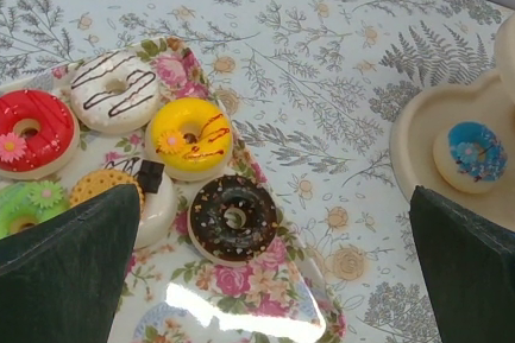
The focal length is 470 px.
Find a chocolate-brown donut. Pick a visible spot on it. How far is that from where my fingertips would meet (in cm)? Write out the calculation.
Where the fingertips would meet: pixel (275, 198), depth ≈ 14.9 cm
Chocolate-brown donut: pixel (226, 245), depth ≈ 33.6 cm
Forward = object depth - fingertip depth = 33.6 - 14.9 = 18.7 cm
Right of the fingertips ≈ -3.7 cm
Down from the fingertips ≈ 5.6 cm
Straight-line distance = √(forward² + right² + down²) = √(18.7² + (-3.7)² + 5.6²) = 19.9 cm
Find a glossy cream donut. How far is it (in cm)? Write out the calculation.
Location: (115, 87)
Edges: (76, 113), (156, 73)
Apparent size = √((156 - 76)² + (113 - 73)²) = 89 px
True size ≈ 6.9 cm
Distance = focal length × true size / apparent size = 470 × 6.9 / 89 = 36.4 cm
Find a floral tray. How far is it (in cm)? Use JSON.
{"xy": [211, 338], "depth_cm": 33.3}
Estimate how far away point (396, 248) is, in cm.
40.3
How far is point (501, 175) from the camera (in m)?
0.422
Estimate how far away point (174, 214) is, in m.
0.348
